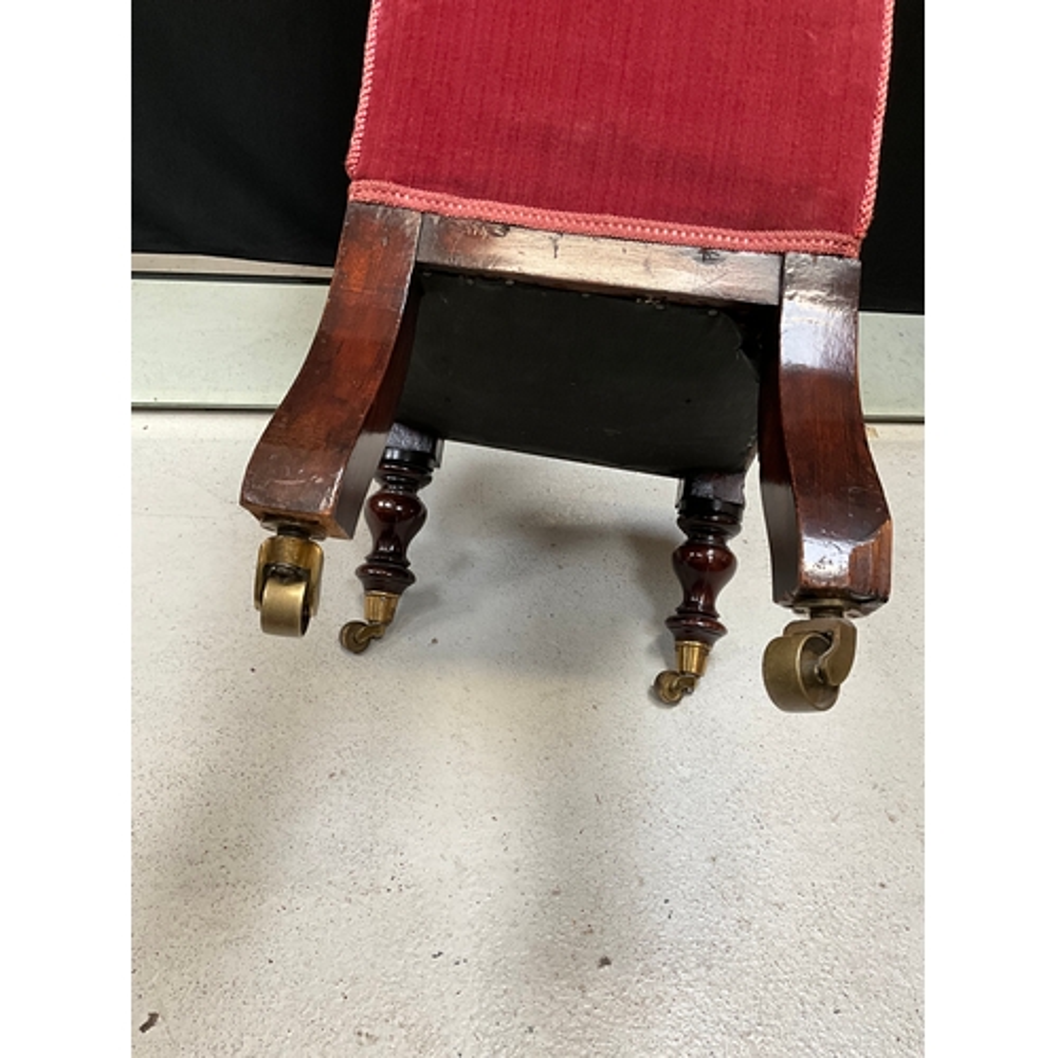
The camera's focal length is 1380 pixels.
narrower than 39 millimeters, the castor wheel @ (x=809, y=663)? no
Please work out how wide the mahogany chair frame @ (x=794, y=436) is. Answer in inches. about 16.3 inches
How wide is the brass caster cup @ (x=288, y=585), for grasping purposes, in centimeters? about 4.2 centimeters
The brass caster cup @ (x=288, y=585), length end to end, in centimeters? about 6.4 centimeters
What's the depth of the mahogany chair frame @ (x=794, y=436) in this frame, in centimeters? about 95.2 centimeters
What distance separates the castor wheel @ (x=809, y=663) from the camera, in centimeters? about 88.8 centimeters
